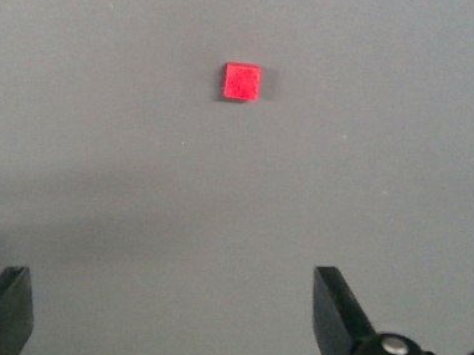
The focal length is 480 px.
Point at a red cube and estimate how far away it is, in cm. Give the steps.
Position in the image: (242, 76)
Edges: (239, 100), (243, 64)
Apparent span = sqrt((243 - 239)^2 + (100 - 64)^2) = 36 px
Actual span: about 4.0 cm
Depth = focal length * actual span / apparent span = 480 * 4.0 / 36 = 53.3 cm
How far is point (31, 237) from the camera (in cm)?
59.6
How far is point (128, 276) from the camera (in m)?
0.602
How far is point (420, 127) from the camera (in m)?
0.559
